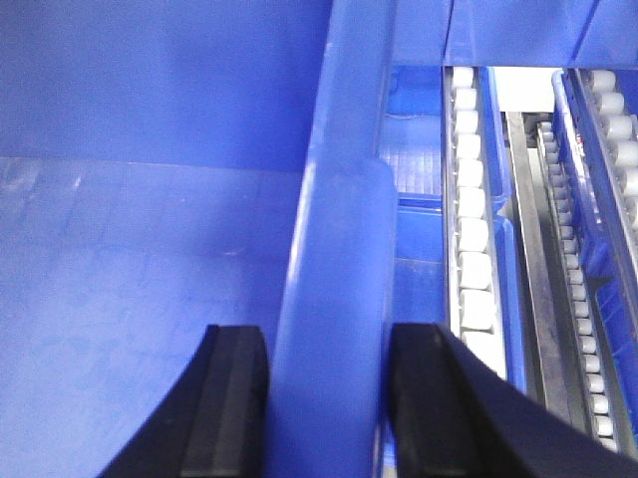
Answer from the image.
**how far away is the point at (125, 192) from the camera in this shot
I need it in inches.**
It's roughly 12.7 inches from the lens.

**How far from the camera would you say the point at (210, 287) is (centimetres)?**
Approximately 29.1 centimetres.

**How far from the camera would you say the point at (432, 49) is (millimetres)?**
Estimated at 558 millimetres.

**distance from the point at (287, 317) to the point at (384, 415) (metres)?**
About 0.027 metres apart.

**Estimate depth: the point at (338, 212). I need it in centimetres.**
The depth is 11.2 centimetres.

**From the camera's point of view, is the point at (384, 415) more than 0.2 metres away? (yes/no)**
No

